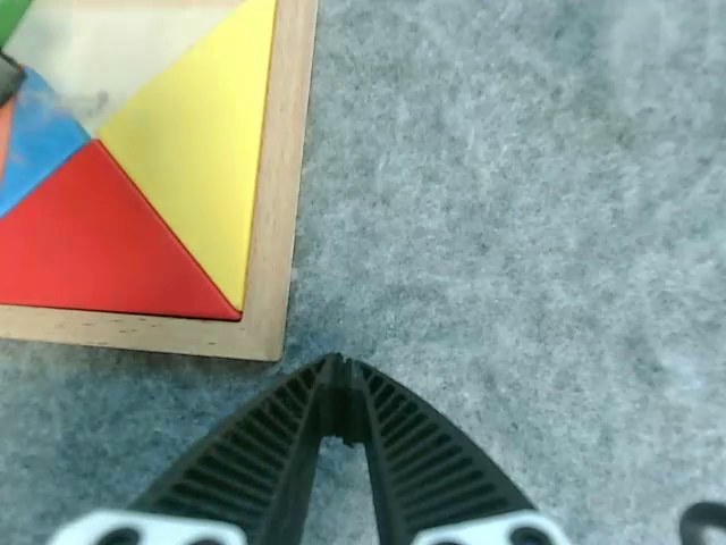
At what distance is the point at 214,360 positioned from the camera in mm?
142

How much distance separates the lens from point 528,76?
14.6 centimetres

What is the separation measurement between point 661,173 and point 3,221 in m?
0.182

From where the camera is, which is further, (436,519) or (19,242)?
(19,242)

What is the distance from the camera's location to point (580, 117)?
142mm

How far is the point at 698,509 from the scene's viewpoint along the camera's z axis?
0.406 ft

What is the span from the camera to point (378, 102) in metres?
0.149

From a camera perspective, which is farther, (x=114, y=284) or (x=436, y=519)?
(x=114, y=284)

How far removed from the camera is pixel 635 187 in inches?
5.43

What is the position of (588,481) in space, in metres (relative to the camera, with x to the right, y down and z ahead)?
(0.053, 0.052, 0.128)

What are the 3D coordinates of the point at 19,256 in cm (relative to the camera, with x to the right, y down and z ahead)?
(-9.8, -0.5, 14.2)

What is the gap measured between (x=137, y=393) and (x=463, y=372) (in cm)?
9.0

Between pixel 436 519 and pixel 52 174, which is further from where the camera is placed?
pixel 52 174

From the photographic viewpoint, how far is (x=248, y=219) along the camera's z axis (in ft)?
0.451

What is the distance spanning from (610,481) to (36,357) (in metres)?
0.159

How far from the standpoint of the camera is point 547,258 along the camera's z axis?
137mm

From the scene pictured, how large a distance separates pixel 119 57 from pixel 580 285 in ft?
0.498

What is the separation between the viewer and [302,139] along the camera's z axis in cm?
14.7

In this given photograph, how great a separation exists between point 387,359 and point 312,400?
0.114 feet

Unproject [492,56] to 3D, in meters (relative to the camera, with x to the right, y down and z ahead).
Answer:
(0.034, -0.062, 0.148)

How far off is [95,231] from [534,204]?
0.120 m
